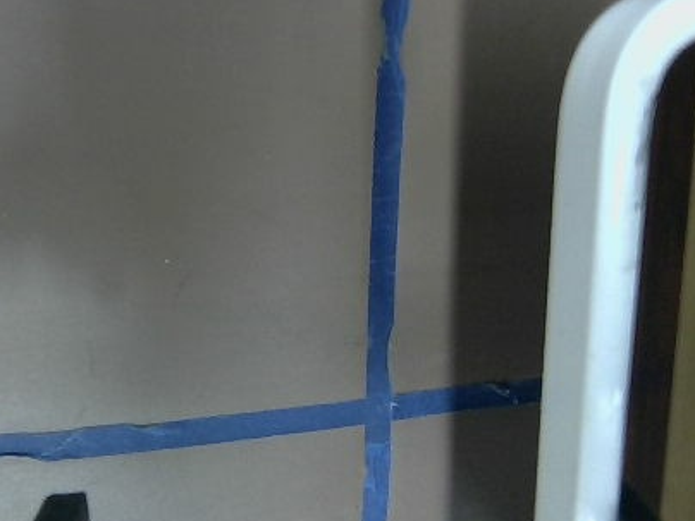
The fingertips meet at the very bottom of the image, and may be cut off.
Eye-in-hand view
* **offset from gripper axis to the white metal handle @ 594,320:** Right by 52 millimetres / up by 38 millimetres.
